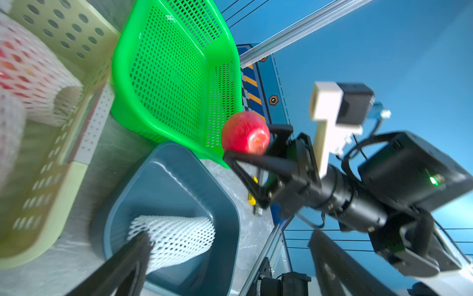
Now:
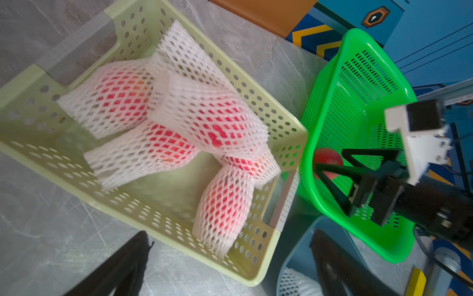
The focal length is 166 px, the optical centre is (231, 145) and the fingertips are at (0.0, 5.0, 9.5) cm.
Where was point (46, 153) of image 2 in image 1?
out of view
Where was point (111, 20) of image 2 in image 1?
out of view
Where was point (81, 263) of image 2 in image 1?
out of view
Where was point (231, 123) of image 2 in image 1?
out of view
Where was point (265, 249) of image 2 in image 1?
[53, 198]
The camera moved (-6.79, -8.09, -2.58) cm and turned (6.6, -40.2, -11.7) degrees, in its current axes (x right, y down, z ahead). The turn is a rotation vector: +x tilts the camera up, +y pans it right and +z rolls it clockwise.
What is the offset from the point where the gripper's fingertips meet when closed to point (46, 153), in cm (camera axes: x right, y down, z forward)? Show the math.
In image 1: out of view, so can't triangulate
Estimated depth ≈ 16.4 cm
Right of the camera = (x − centre x) × depth ÷ focal length = (46 − 231) × 16.4 ÷ 166 = -18.3 cm
Down from the camera = (y − centre y) × depth ÷ focal length = (153 − 145) × 16.4 ÷ 166 = 0.8 cm
Offset = (right, down, depth) − fingertips = (-18.3, 0.8, 16.4) − (0.0, 5.0, 9.5) = (-18.3, -4.2, 6.9) cm
Between the fingers? no
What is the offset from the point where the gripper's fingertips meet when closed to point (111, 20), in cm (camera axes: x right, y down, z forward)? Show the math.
In image 1: out of view, so can't triangulate
Estimated depth ≈ 17.4 cm
Right of the camera ≈ -12.6 cm
Down from the camera ≈ -12.4 cm
Offset = (right, down, depth) − fingertips = (-12.6, -12.4, 17.4) − (0.0, 5.0, 9.5) = (-12.6, -17.4, 7.9) cm
Between the fingers? no
